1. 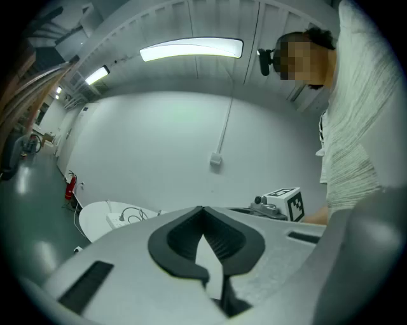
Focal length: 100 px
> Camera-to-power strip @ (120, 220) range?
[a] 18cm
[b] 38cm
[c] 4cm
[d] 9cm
[b]
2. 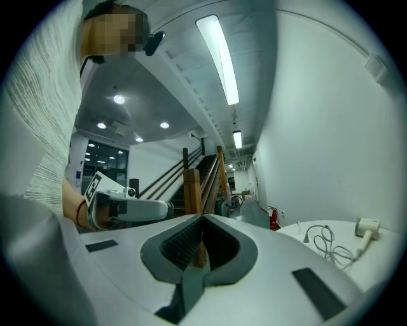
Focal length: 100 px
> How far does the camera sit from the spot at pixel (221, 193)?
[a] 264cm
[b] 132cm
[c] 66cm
[a]
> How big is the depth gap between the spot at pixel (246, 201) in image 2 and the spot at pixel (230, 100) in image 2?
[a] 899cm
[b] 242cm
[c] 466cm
[b]
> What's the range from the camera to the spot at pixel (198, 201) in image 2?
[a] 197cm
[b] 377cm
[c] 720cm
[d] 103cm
[d]
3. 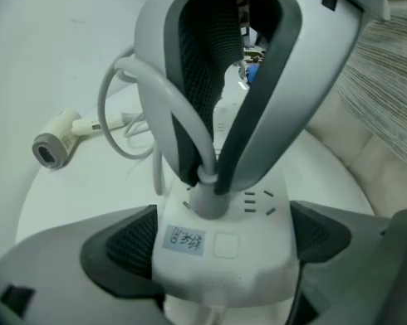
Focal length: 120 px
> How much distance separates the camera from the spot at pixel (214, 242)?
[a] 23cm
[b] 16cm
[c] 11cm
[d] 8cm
[d]
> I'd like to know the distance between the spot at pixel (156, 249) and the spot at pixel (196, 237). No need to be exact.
3cm.
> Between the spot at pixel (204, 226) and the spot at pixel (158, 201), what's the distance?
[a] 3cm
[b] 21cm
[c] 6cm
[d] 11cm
[c]
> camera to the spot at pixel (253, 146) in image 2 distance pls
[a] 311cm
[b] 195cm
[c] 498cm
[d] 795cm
[a]
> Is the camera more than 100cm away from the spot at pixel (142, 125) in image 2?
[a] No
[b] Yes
[b]
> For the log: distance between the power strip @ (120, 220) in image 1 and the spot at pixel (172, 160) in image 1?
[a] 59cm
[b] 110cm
[a]
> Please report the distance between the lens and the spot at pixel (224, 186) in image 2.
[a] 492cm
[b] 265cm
[b]
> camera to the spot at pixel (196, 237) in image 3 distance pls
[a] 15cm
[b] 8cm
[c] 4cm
[b]
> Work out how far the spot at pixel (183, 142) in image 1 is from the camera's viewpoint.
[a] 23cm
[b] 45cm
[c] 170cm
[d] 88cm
[d]
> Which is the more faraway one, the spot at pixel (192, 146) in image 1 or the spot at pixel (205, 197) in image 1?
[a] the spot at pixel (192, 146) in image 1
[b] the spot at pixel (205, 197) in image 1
[a]
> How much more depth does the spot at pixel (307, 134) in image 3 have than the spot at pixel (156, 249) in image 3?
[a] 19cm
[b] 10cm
[b]
